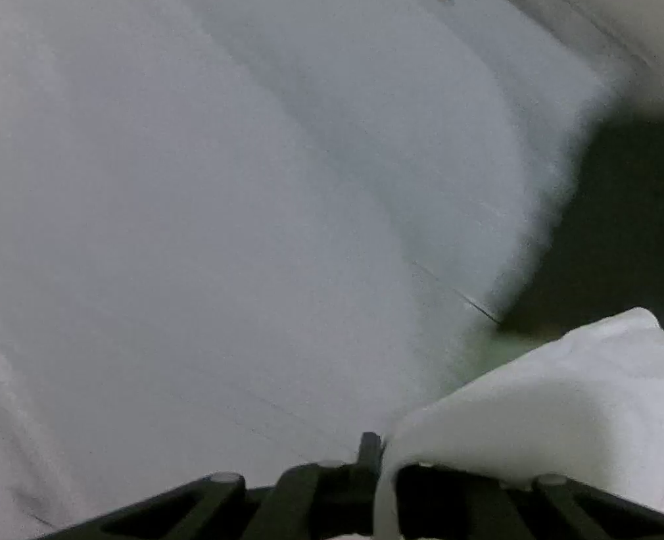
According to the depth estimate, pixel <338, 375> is 14.5 inches from the camera.
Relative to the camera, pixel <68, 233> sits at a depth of 12.2 inches.
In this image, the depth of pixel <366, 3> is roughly 13.8 inches.
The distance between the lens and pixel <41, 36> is 12.1 inches.
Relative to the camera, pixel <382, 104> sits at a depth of 14.2 inches.
